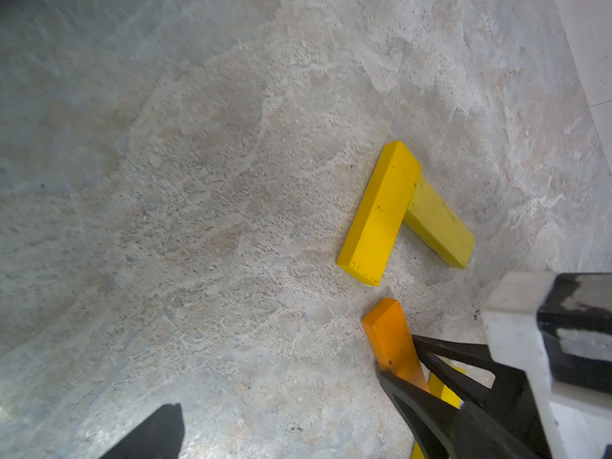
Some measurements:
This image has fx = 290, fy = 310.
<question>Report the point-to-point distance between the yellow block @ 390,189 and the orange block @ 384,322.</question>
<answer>83 mm</answer>
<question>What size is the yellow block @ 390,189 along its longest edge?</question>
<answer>89 mm</answer>
